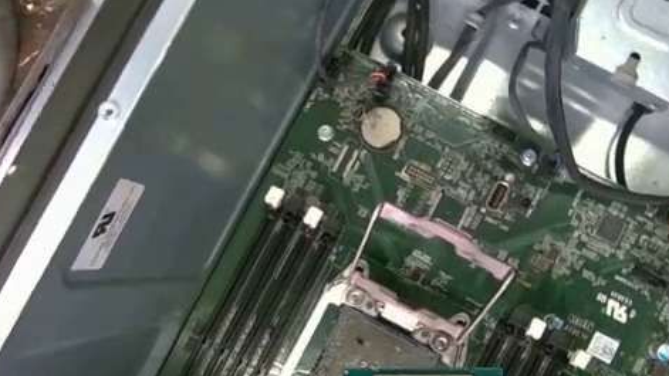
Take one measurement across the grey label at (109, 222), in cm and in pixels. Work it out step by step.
Actual span ≈ 3.0 cm
Endpoints: (84, 270), (132, 181)
Span in pixels = √((132 - 84)² + (270 - 181)²) = 101 px
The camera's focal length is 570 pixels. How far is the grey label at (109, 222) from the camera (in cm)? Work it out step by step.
Distance = focal length × actual span / span in pixels = 570 × 3.0 / 101 = 16.9 cm
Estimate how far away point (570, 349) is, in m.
0.266
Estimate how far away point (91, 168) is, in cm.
13.0
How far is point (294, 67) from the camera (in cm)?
24.9
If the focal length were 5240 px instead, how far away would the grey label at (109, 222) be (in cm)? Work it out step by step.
Distance = focal length × actual span / span in pixels = 5240 × 3.0 / 101 = 155.6 cm
